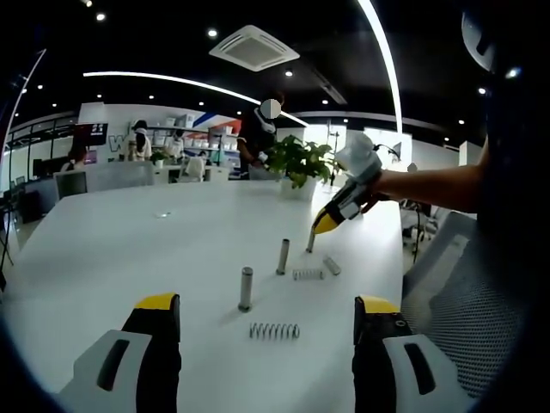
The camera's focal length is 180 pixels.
(1) How much extra depth does pixel [319, 108] have over pixel [209, 238]?
Solution: About 4.249 m.
(2) In terms of distance to the camera, which is greater: pixel [312, 314] or pixel [214, 114]?
Solution: Pixel [214, 114] is further.
(3) between pixel [357, 268] and pixel [235, 75] which is further from camera
Solution: The farther one is pixel [235, 75].
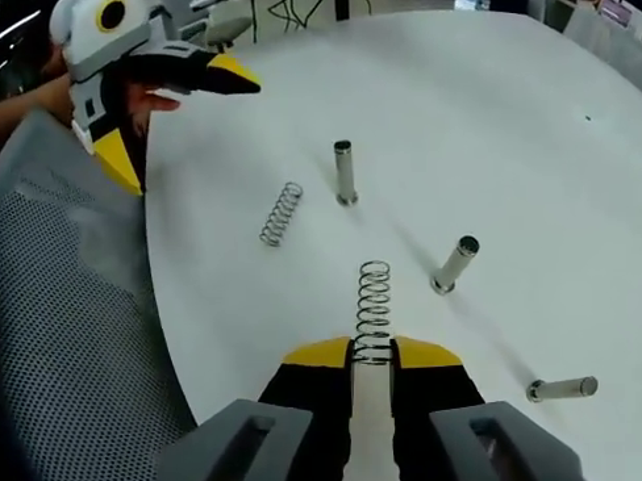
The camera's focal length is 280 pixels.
(4) How much extra depth does pixel [344, 63] have over pixel [250, 128]?
Solution: About 0.059 m.
(5) In terms of distance to the camera, which is greater: pixel [204, 316] or pixel [216, 99]?
Solution: Pixel [216, 99] is further.
(6) between pixel [288, 82] and pixel [263, 277] which is further from camera
Solution: The farther one is pixel [288, 82].
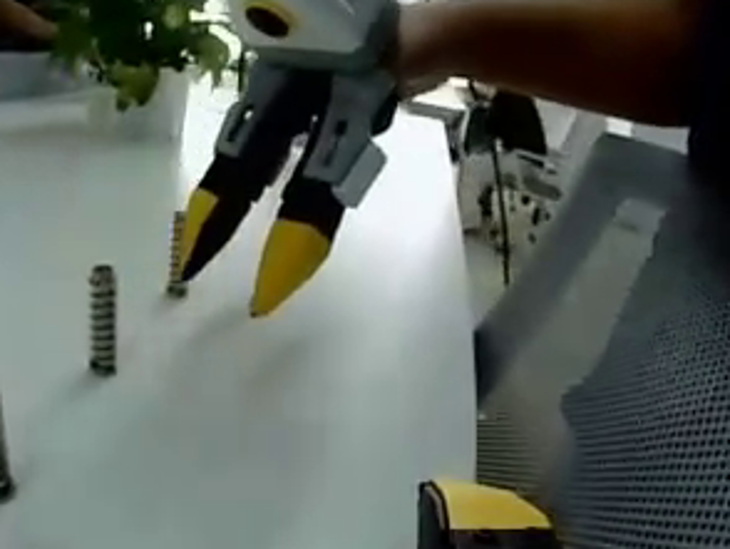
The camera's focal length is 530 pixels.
(7) How much extra depth does pixel [425, 346] have over pixel [261, 470]?
Solution: About 0.135 m.
(8) In terms of distance to the camera, which is greater: pixel [634, 195] or pixel [150, 1]?
Solution: Pixel [150, 1] is further.
(9) between pixel [485, 349] and pixel [219, 465] which is further from camera
Solution: The farther one is pixel [485, 349].
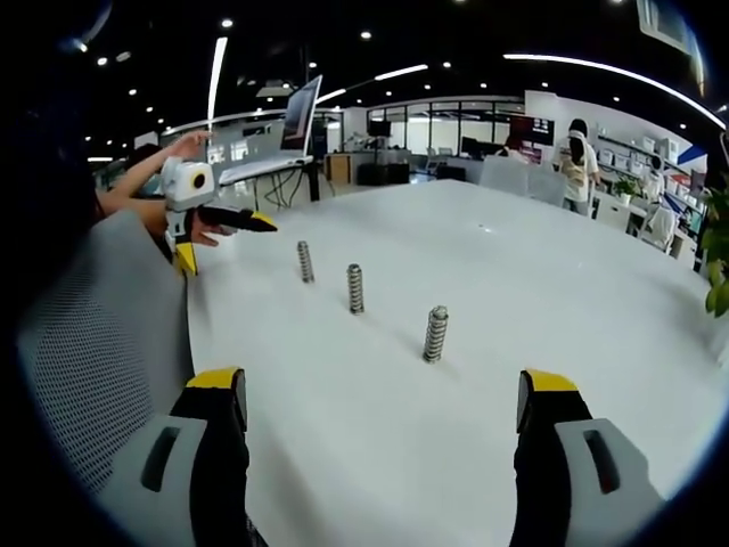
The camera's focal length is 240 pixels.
(10) How much extra depth does pixel [443, 115] have over pixel [437, 68]?
Solution: About 1.131 m.
(11) In terms of distance to the camera, which is greater: pixel [212, 361] or pixel [395, 143]?
Solution: Pixel [395, 143] is further.
(12) between pixel [466, 164] and pixel [469, 439] which is further from camera
Solution: The farther one is pixel [466, 164].
